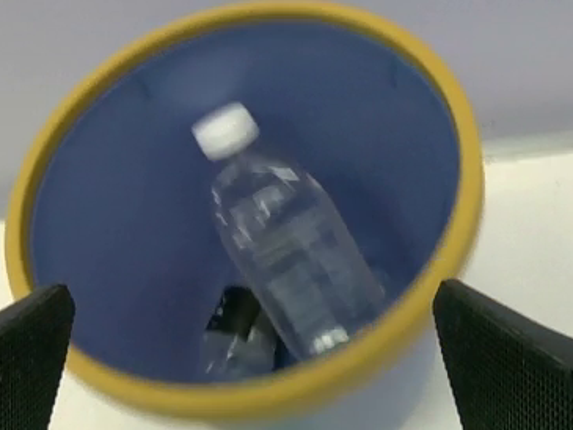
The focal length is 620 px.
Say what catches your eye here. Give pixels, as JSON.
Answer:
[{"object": "clear plastic bottle", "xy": [286, 237]}]

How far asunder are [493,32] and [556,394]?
488 millimetres

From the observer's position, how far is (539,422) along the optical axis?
0.10 m

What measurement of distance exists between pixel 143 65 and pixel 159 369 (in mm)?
196

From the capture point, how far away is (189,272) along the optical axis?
470mm

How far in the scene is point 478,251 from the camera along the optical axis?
56.2 centimetres

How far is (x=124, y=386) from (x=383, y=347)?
0.362ft

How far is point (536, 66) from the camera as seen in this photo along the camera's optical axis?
556 millimetres

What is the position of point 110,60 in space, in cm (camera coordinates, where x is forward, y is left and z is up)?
(37.6, 10.9, 9.6)

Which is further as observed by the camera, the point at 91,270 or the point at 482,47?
the point at 482,47

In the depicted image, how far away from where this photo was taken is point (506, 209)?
578 mm

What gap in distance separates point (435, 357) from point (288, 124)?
9.28 inches

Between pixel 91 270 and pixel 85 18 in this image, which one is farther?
pixel 85 18

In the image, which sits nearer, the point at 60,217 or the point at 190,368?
the point at 60,217

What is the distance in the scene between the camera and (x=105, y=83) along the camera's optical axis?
0.38 m

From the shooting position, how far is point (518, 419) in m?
0.10

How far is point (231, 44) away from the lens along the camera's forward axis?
15.30 inches

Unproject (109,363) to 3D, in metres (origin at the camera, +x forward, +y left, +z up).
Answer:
(0.329, 0.096, -0.080)
